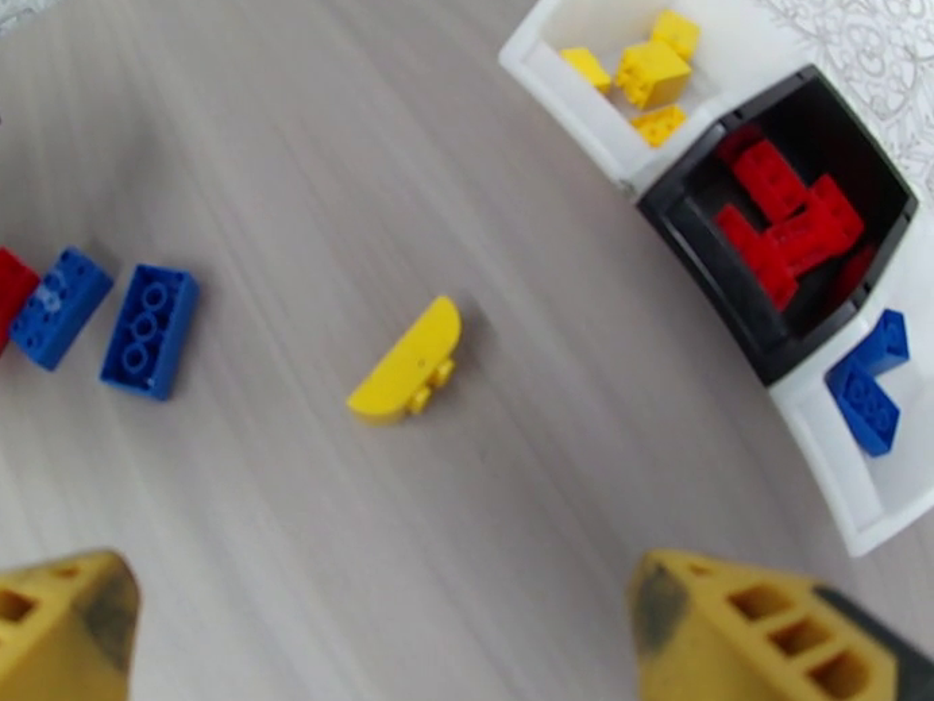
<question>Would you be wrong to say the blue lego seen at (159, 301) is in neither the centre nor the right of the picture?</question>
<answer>no</answer>
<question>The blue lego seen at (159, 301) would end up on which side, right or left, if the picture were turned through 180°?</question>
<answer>right</answer>
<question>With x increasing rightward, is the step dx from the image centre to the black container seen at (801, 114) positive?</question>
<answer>yes</answer>
